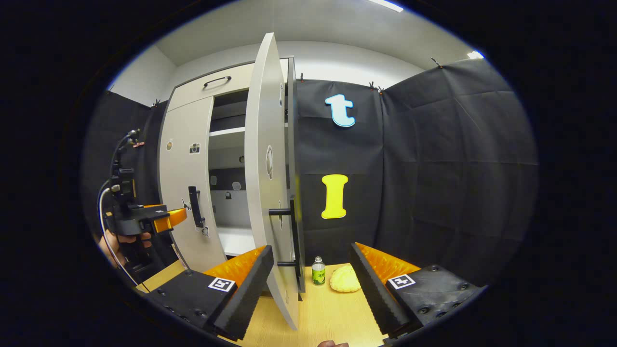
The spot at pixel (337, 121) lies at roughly 89.1 centimetres from the camera.
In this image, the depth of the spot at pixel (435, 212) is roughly 57.6 centimetres.
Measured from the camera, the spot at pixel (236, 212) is 67.9 centimetres away.
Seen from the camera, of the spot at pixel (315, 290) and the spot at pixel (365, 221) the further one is the spot at pixel (365, 221).
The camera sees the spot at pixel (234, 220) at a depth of 68.0 centimetres.
